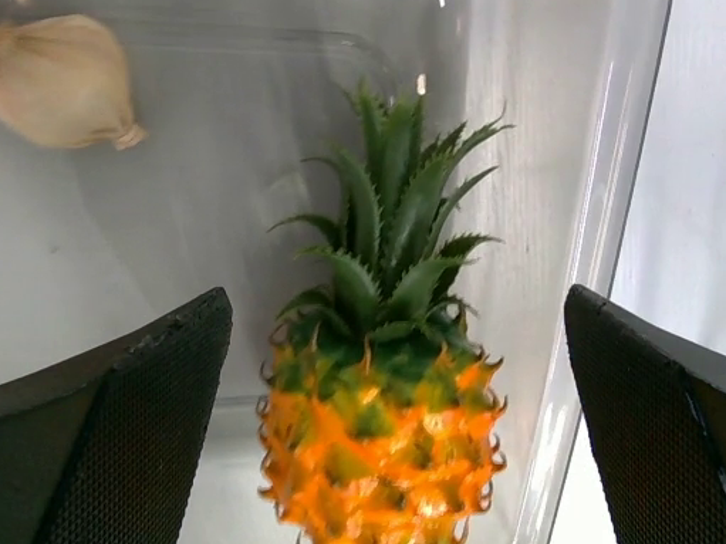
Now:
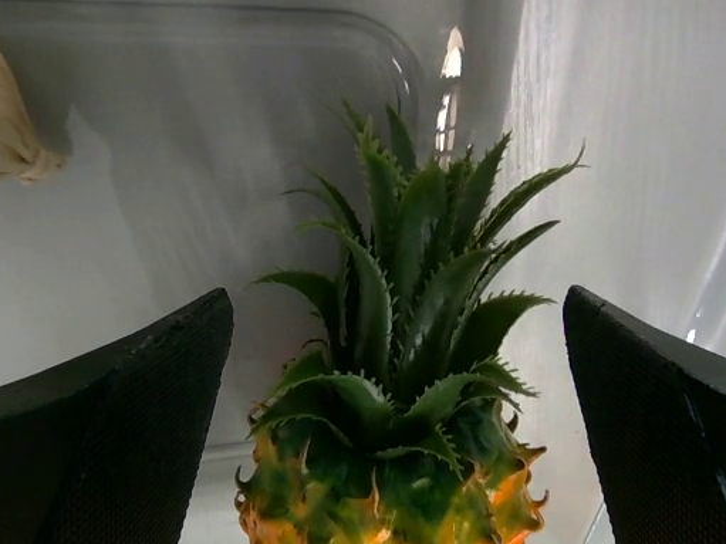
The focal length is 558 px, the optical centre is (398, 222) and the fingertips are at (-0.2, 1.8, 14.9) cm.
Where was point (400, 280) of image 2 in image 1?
[385, 193]
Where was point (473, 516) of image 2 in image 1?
[442, 386]
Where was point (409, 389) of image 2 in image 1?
[392, 283]
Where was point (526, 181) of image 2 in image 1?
[474, 132]
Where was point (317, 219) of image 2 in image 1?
[326, 182]
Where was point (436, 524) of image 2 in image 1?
[413, 386]
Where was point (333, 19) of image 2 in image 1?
[342, 40]
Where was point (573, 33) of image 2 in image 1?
[507, 51]
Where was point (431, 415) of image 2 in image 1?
[409, 304]
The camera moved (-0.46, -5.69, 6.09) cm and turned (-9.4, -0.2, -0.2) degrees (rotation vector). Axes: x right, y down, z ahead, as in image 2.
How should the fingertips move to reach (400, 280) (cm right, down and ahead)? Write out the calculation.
Same point in image 1: (385, 193)
Lens distortion: small
Corrected for the turn = (385, 193) rotated by (9.4, 0.2, 0.2) degrees = (387, 100)
Disparity in y = 100 - 280 = -180 px
Pixels from centre = 100 - 222 = -122 px
Depth = (focal length * move down - pixels from centre * move ahead) / disparity = (558 * (-5.69) - (-122) * 6.09) / (-180) = (-3175.02 - (-742.98)) / (-180) = -2432.04 / (-180) = 13.5 cm
Right of the camera = (x - centre x) * depth / focal length = (400 - 398) * 13.5 / 558 = 0.0 cm
Down from the camera = (y - centre y) * depth / focal length = (280 - 222) * 13.5 / 558 = 1.4 cm
From the fingertips = (right, down, depth) - fingertips = (0.0, 1.4, 13.5) - (-0.2, 1.8, 14.9) = (0.2, -0.4, -1.4) cm
Between the fingers? maybe
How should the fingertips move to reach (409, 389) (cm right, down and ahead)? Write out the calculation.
Same point in image 1: (392, 283)
Lens distortion: small
Corrected for the turn = (392, 283) rotated by (9.4, 0.2, 0.2) degrees = (394, 191)
Disparity in y = 191 - 389 = -198 px
Pixels from centre = 191 - 222 = -31 px
Depth = (focal length * move down - pixels from centre * move ahead) / disparity = (558 * (-5.69) - (-31) * 6.09) / (-198) = (-3175.02 - (-188.79)) / (-198) = -2986.23 / (-198) = 15.1 cm
Right of the camera = (x - centre x) * depth / focal length = (409 - 398) * 15.1 / 558 = 0.3 cm
Down from the camera = (y - centre y) * depth / focal length = (389 - 222) * 15.1 / 558 = 4.5 cm
From the fingertips = (right, down, depth) - fingertips = (0.3, 4.5, 15.1) - (-0.2, 1.8, 14.9) = (0.5, 2.7, 0.2) cm
Between the fingers? no
